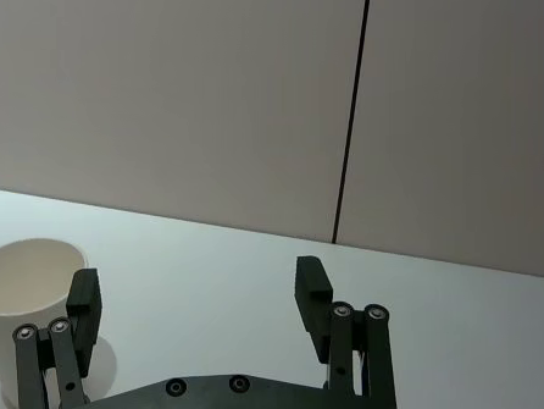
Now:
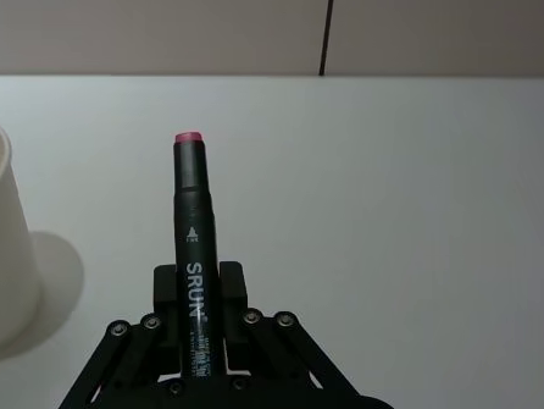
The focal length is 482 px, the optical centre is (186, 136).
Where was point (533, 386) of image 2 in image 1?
out of view
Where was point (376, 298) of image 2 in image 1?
out of view
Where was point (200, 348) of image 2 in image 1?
out of view
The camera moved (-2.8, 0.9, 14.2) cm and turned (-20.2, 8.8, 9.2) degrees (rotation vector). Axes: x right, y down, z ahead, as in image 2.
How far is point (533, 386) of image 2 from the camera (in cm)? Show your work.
Same point in image 1: out of view, so can't triangulate
Depth: about 24.9 cm
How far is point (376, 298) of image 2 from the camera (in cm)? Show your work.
Same point in image 1: out of view, so can't triangulate
Depth: about 27.7 cm
